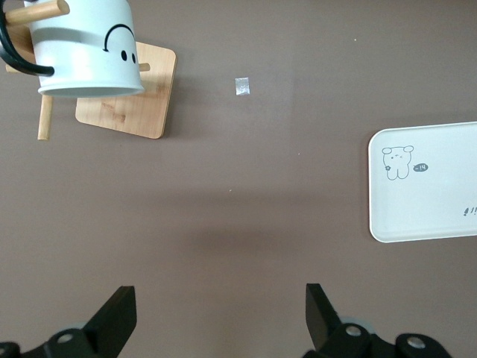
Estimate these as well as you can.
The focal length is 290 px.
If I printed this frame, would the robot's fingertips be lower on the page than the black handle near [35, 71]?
Yes.

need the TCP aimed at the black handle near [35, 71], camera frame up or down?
Go up.

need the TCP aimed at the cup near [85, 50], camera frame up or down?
Go up.

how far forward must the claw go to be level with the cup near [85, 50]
Around 90 mm forward.

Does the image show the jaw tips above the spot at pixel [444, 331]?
Yes.

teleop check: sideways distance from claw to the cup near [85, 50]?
Should be 120 mm to the left.

